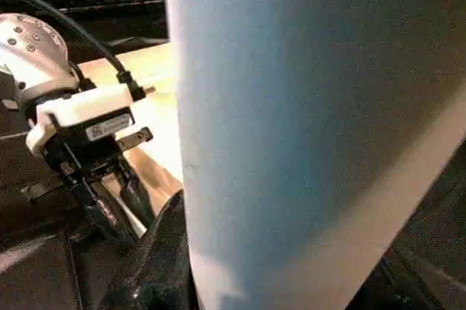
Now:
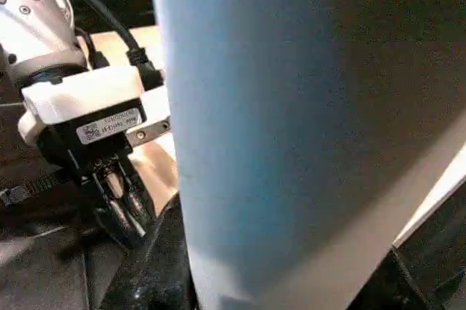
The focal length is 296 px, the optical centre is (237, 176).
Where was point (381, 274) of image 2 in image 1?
on the gripper
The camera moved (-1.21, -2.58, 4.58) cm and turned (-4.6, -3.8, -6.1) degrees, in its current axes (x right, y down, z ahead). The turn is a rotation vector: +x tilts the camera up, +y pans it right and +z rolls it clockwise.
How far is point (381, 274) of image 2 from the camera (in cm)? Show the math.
Match in image 1: it moves with the camera, so can't triangulate
Depth by eye ~ 6.9 cm
